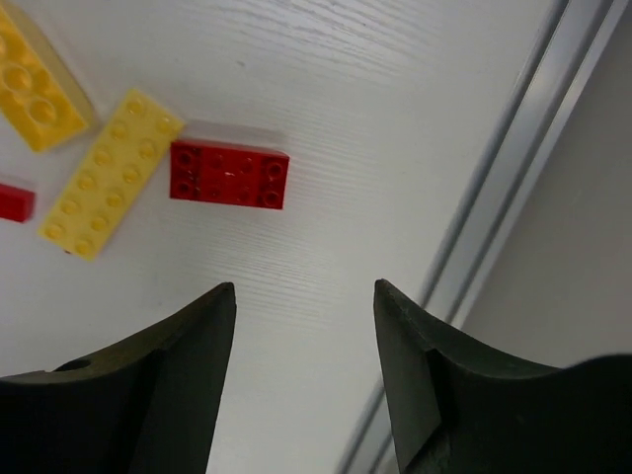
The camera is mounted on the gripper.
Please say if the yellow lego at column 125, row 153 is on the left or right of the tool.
left
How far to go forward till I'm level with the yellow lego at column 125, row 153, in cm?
8.6
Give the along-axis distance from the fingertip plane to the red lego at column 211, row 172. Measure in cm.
8.2
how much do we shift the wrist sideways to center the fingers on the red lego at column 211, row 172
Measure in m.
left by 0.052
